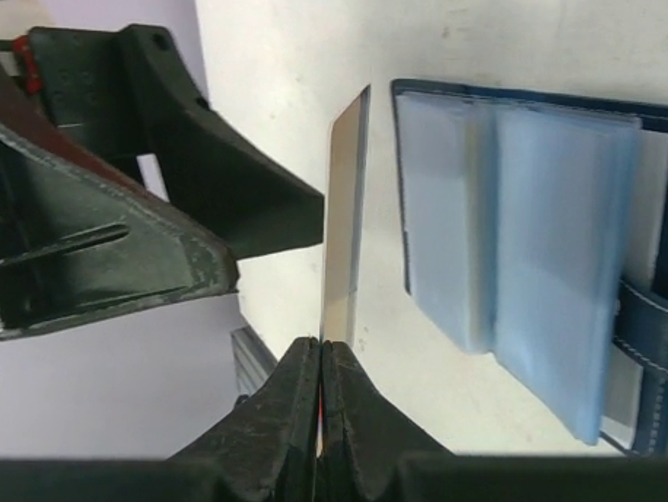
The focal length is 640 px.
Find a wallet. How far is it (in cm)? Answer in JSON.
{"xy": [553, 183], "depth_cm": 18.9}
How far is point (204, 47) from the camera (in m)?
0.654
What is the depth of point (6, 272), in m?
0.195
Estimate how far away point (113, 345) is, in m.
0.760
